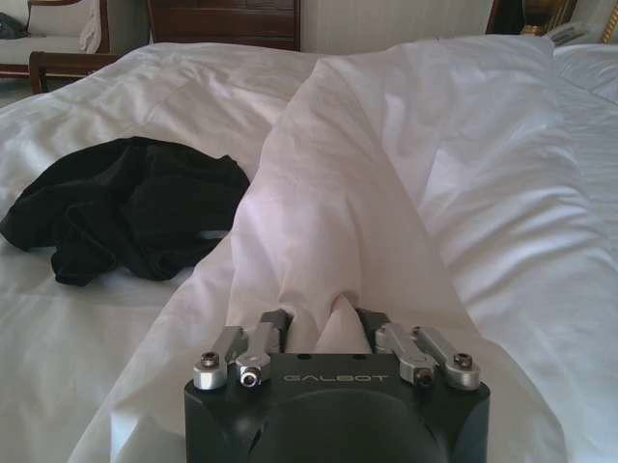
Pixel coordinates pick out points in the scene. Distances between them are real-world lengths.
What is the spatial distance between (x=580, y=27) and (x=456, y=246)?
2093 mm

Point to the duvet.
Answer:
[319,242]

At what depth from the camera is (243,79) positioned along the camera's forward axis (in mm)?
1085

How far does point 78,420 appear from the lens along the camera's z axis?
0.288m

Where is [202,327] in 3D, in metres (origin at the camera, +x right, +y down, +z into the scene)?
(-0.070, 0.065, 0.261)

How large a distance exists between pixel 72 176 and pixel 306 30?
10.623ft

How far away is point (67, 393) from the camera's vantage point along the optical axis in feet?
1.001

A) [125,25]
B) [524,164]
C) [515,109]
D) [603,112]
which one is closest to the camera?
[524,164]

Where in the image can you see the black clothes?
(126, 206)

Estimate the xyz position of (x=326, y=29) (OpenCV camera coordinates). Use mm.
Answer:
(200, -1782, 3267)

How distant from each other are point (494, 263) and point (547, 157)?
0.758 ft

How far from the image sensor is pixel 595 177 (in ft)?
2.424

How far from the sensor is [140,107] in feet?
2.923

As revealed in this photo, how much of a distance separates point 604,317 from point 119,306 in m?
0.441

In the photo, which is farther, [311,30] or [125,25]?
[311,30]

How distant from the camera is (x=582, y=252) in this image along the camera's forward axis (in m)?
0.352

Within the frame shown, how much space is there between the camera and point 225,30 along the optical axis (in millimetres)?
2874

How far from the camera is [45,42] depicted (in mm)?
2974

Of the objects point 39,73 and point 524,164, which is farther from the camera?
point 39,73
